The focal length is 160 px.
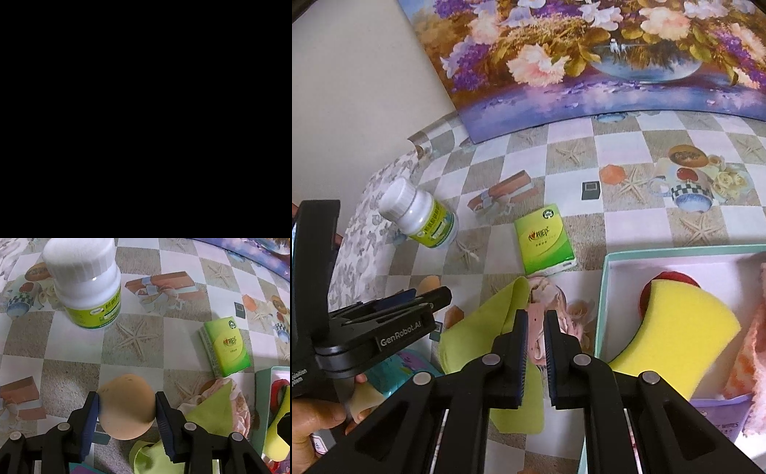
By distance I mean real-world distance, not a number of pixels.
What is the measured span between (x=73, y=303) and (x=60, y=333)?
0.073 metres

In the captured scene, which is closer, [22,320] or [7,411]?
[7,411]

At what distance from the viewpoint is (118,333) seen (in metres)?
0.178

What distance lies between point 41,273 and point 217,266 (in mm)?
283

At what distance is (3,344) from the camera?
0.505 feet

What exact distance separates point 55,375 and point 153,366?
108 millimetres

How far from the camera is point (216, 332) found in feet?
0.550

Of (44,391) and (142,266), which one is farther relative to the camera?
(142,266)

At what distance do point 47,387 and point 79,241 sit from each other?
0.146 meters

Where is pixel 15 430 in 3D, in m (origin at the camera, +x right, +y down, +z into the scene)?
(-0.149, 0.091, 0.132)

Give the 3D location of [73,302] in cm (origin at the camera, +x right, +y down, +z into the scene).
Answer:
(-5.4, -4.2, 11.1)

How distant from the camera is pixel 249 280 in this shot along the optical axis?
233mm

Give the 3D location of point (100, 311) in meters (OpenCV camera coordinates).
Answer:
(-0.037, -0.038, 0.133)

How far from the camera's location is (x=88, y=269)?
85 mm

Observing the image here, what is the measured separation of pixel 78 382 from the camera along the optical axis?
0.159 metres

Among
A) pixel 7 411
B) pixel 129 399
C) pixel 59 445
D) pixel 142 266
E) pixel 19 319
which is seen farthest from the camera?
pixel 142 266

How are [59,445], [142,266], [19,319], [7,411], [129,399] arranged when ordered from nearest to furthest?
[59,445] < [129,399] < [7,411] < [19,319] < [142,266]

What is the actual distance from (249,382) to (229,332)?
0.077m

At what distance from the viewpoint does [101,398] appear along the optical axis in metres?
0.115

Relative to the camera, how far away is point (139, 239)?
0.222 metres

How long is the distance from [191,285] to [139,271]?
0.074 m

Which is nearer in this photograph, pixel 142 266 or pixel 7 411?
pixel 7 411

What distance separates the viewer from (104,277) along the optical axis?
104mm
